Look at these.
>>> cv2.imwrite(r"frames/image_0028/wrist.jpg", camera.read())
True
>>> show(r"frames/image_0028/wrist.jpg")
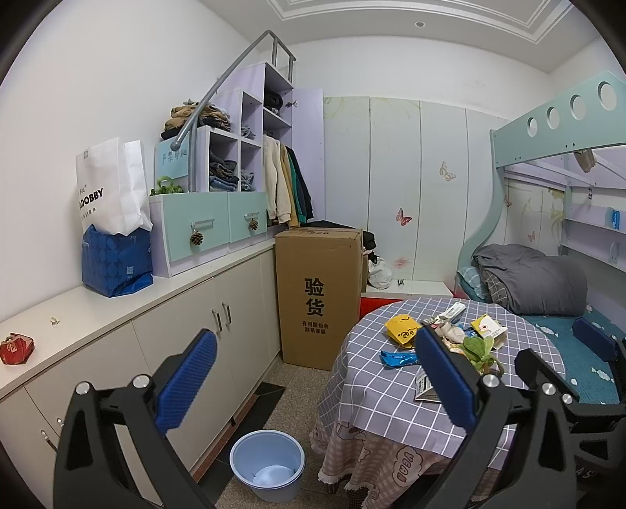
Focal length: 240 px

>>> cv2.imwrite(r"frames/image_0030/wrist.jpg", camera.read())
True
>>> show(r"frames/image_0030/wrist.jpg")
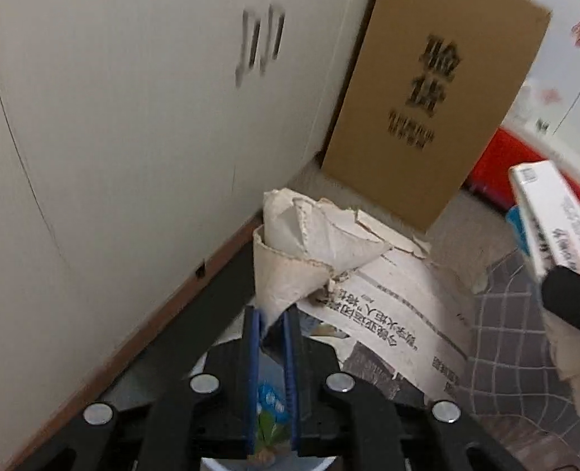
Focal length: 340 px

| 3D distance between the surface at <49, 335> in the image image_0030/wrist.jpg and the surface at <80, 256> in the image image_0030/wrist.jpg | 142 mm |
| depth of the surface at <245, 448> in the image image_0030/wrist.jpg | 66 mm |
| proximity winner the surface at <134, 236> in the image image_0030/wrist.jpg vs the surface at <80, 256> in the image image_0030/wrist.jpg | the surface at <80, 256> in the image image_0030/wrist.jpg |
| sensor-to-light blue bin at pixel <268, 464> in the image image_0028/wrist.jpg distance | 679 mm |
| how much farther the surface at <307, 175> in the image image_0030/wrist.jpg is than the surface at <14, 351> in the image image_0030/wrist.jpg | 835 mm |
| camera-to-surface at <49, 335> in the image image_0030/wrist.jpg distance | 397 mm |
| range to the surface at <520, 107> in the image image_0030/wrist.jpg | 1074 mm |
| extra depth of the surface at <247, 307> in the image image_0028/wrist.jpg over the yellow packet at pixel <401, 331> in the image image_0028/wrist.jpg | 595 mm |
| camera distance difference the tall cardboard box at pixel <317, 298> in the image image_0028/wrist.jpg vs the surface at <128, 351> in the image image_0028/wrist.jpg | 838 mm |
